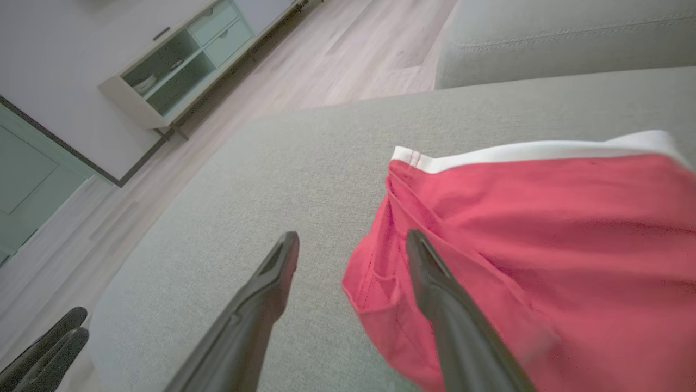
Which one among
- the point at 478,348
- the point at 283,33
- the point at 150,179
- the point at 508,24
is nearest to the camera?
the point at 478,348

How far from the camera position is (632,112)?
19.3cm

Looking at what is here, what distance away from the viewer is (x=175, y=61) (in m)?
1.78

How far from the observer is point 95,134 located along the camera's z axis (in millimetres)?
1702

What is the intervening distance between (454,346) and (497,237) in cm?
7.9

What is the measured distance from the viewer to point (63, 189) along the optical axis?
2.10m

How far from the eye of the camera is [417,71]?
1.11 metres

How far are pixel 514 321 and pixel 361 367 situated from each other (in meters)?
0.11

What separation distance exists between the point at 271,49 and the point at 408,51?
5.230 feet

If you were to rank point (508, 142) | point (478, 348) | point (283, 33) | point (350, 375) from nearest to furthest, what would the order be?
point (478, 348) → point (350, 375) → point (508, 142) → point (283, 33)

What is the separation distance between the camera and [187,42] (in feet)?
5.90

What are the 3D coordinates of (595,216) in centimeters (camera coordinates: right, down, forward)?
(10.3, 0.0, 10.8)

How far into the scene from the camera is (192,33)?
1.76 m

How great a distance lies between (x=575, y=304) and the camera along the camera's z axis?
0.341ft

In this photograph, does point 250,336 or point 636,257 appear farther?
point 636,257

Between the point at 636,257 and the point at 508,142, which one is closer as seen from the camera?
the point at 636,257

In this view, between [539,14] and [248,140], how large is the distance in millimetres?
503

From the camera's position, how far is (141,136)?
1.90 metres

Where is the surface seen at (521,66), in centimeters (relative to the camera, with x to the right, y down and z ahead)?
(26.6, -23.3, 40.2)

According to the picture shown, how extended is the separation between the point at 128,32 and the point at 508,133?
8.082 feet

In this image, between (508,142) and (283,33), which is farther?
(283,33)

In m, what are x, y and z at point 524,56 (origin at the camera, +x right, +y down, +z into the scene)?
(0.268, -0.243, 0.394)

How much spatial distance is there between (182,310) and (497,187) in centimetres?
32.1
